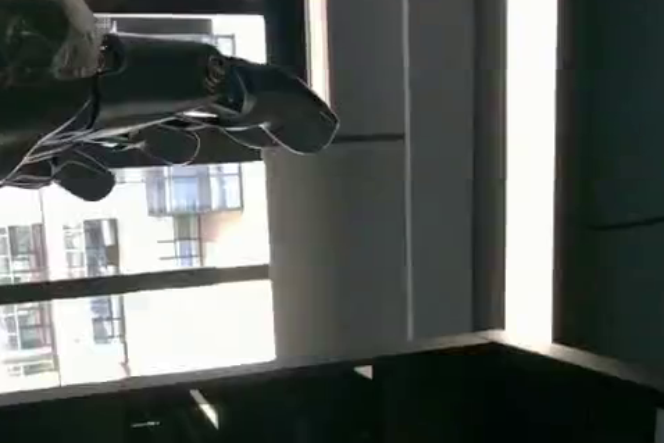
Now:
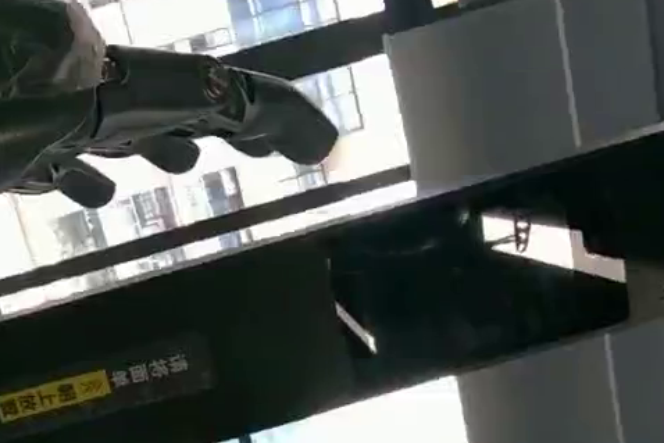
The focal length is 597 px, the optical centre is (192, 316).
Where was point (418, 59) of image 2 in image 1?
[290, 173]
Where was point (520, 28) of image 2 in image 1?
[377, 167]
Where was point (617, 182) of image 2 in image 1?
[387, 388]
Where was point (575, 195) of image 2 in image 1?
[352, 394]
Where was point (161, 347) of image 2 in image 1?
out of view
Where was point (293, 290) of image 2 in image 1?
out of view
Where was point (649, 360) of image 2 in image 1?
out of view
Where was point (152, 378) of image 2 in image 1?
out of view
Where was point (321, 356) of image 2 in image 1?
out of view
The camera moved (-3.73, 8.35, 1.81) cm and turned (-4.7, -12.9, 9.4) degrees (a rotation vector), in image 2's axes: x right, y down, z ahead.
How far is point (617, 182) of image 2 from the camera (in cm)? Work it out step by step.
Match in image 1: (387, 388)
Lens distortion: small
Corrected for the turn = (387, 388) rotated by (4.7, 12.9, -9.4) degrees = (555, 296)
Shift in y = 296 - 182 = 114 px
Pixels from centre = 296 - 316 = -20 px
Depth = (focal length × move down - pixels from centre × move ahead) / shift = (597 × 8.35 - (-20) × 1.81) / 114 = (4984.95 - (-36.2)) / 114 = 5021.15 / 114 = 44.0 cm
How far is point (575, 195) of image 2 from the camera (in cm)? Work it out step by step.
Match in image 1: (352, 394)
Lens distortion: small
Corrected for the turn = (352, 394) rotated by (4.7, 12.9, -9.4) degrees = (514, 308)
Shift in y = 308 - 195 = 113 px
Pixels from centre = 308 - 316 = -8 px
Depth = (focal length × move down - pixels from centre × move ahead) / shift = (597 × 8.35 - (-8) × 1.81) / 113 = (4984.95 - (-14.48)) / 113 = 4999.43 / 113 = 44.2 cm
